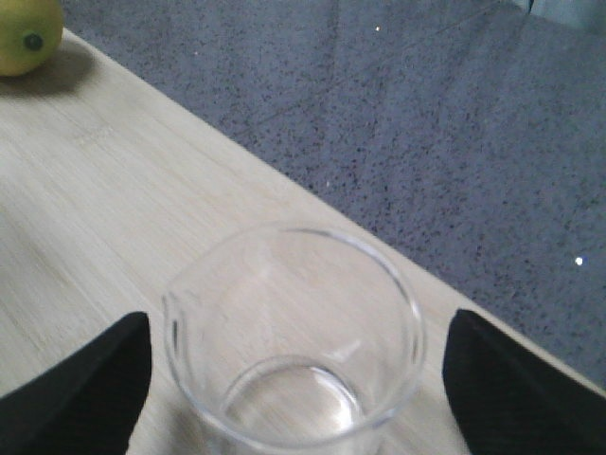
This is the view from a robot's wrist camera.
Check the distance from my fingertips to the lemon. Answer in millimeters. Just the number.
217

